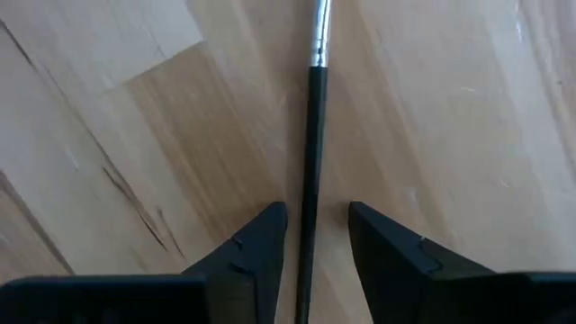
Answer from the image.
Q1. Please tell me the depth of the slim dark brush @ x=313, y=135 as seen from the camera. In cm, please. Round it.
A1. That's 10 cm.

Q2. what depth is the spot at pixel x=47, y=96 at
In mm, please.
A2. The camera is 98 mm from the spot at pixel x=47, y=96.

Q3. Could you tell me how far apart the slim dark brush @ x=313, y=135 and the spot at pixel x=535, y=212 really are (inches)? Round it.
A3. approx 3 in

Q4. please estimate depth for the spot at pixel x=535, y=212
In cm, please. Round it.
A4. Roughly 11 cm.

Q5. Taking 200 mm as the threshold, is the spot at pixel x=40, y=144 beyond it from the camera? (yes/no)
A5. No.

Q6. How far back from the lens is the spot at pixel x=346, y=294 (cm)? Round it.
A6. I'd estimate 11 cm.

